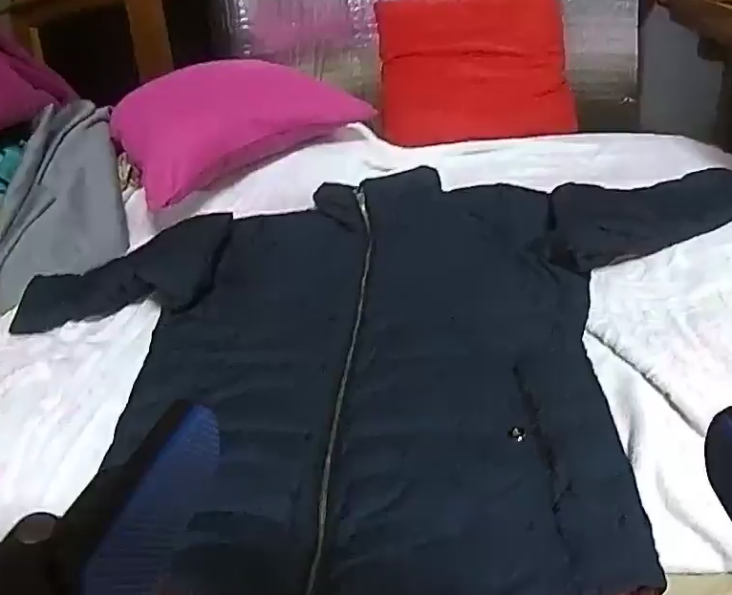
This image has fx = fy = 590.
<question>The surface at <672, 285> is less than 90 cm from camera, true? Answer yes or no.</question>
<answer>Yes.</answer>
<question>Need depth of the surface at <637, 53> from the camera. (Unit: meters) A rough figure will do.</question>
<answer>Somewhere near 1.14 m.</answer>
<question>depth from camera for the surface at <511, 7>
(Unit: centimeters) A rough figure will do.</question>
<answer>Close to 110 cm.</answer>
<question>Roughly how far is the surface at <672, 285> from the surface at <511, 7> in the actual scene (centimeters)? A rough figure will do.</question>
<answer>Just about 79 cm.</answer>
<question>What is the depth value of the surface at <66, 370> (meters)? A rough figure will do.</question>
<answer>The depth is 0.64 m.</answer>
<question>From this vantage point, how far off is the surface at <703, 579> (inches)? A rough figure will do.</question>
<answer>Looks like 14 in.</answer>
